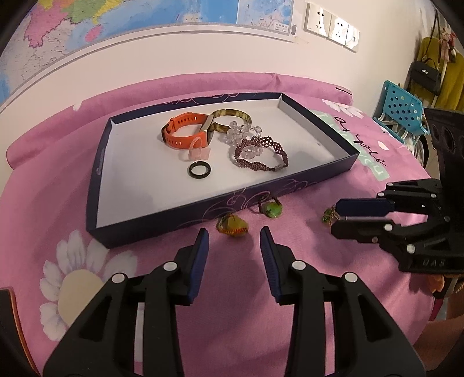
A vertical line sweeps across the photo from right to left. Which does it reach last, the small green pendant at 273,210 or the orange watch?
the orange watch
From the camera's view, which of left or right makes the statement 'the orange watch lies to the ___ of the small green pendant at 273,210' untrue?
right
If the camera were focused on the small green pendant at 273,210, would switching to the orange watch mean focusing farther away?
yes
